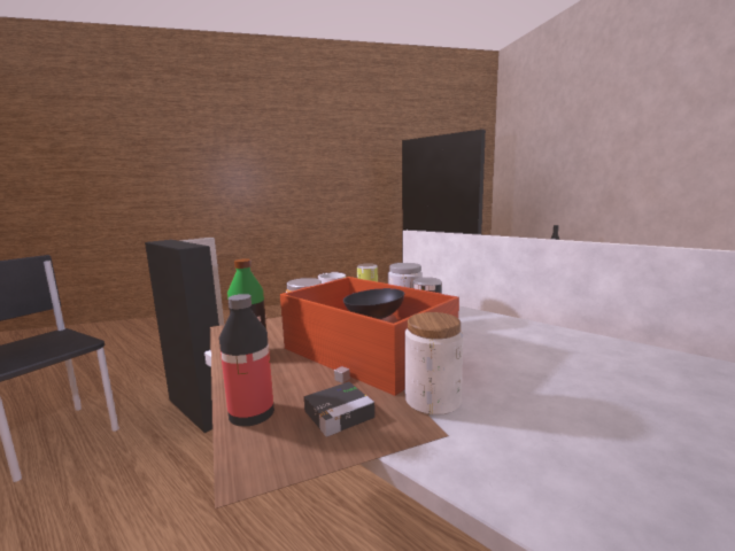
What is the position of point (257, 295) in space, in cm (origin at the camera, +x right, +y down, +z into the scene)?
(-21.0, 3.8, 72.6)

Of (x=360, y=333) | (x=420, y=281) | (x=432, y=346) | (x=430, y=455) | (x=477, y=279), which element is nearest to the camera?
(x=430, y=455)

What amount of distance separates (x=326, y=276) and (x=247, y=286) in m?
0.315

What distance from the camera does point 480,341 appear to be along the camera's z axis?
2.686 ft

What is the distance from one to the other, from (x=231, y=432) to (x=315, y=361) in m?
0.235

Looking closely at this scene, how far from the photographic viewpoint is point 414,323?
21.68 inches

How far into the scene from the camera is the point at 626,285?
849 millimetres

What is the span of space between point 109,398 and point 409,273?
1735mm

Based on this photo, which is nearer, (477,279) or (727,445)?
(727,445)

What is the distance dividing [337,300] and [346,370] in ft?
0.860

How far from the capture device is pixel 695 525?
1.203 feet

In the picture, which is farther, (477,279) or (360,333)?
(477,279)

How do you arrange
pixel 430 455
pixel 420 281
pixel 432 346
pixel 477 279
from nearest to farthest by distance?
pixel 430 455, pixel 432 346, pixel 420 281, pixel 477 279

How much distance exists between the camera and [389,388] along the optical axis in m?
0.615

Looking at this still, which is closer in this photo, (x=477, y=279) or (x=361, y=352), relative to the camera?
(x=361, y=352)

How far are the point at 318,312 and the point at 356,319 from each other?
0.099 metres

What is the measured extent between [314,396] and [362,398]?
0.238 feet

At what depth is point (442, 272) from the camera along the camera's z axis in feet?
3.866

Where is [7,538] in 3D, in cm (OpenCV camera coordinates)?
(-122.0, 89.3, 128.8)

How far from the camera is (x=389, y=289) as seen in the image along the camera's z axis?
2.623 ft

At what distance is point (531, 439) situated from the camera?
49.8 cm

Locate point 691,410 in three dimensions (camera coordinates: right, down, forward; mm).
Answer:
(470, 196, 551)

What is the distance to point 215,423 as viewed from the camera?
0.551 meters
